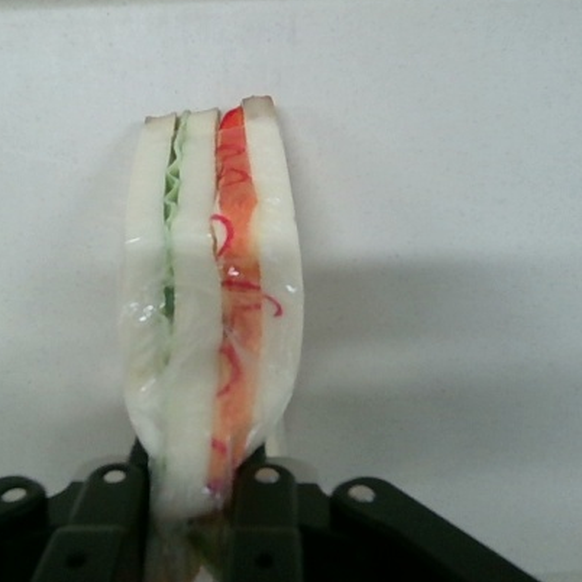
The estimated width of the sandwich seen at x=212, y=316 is 2 in.
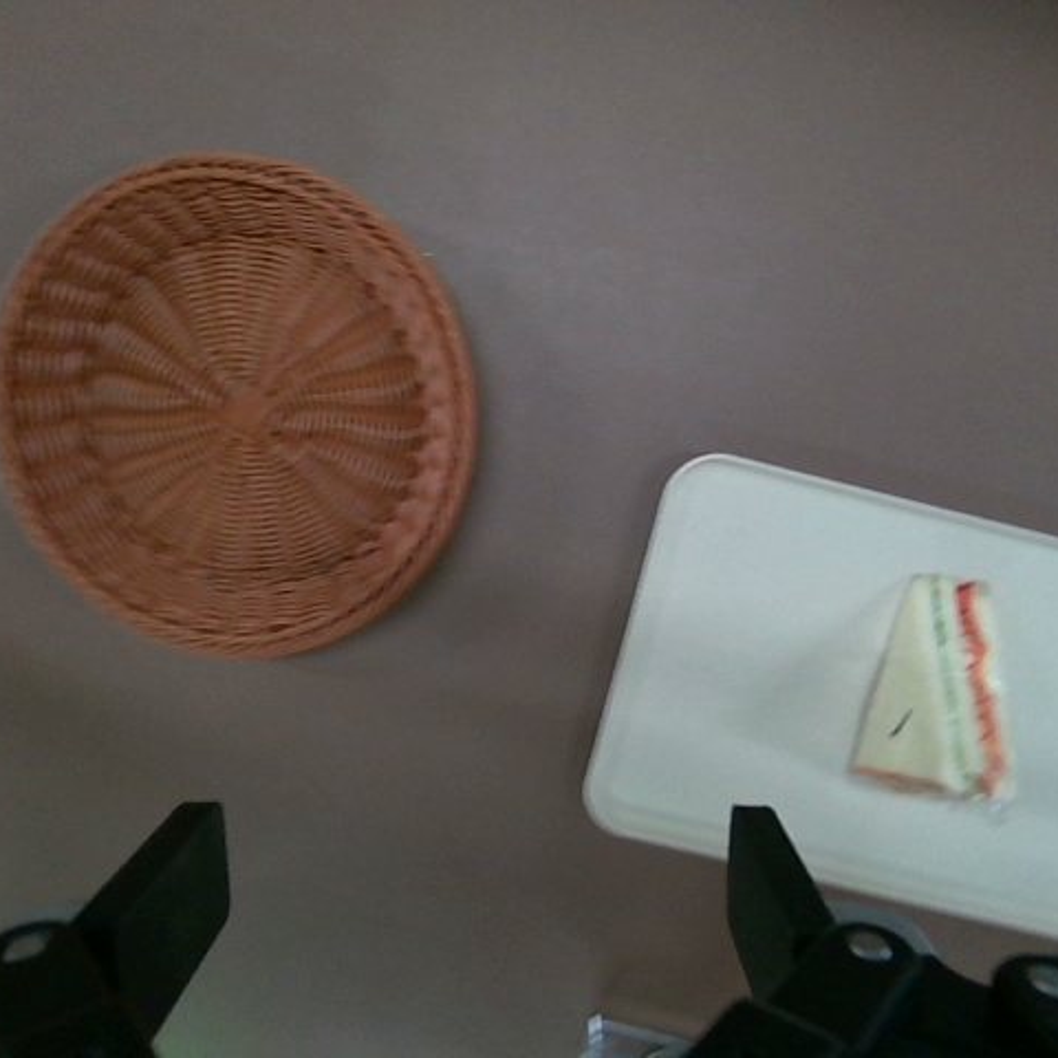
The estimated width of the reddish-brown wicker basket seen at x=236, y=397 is 11 in.
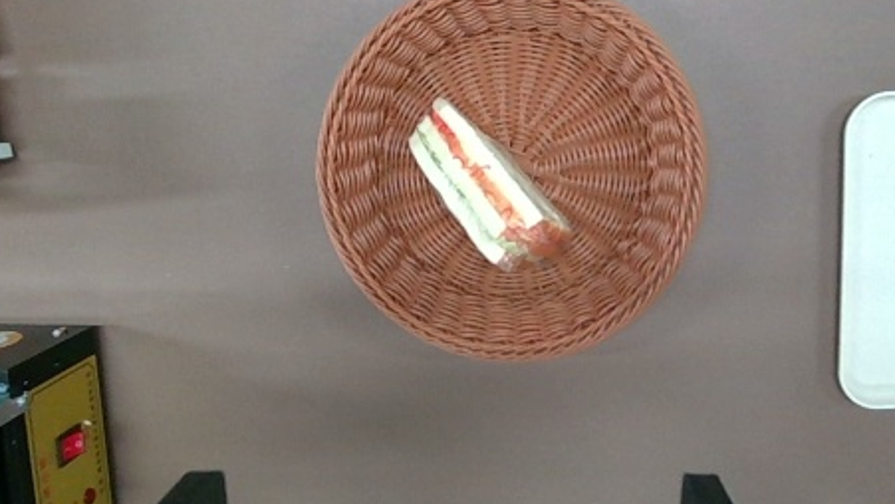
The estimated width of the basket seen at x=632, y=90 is 11 in.
